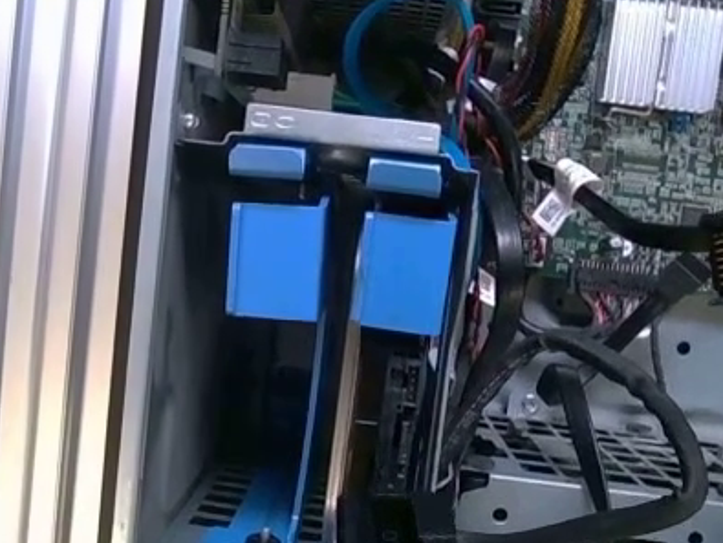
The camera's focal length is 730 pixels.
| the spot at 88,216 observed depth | 32 cm |
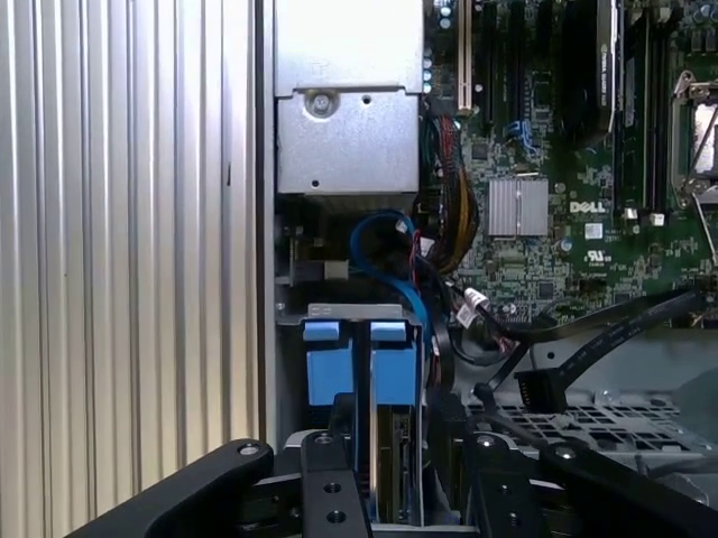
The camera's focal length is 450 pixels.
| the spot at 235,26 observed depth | 36 cm |
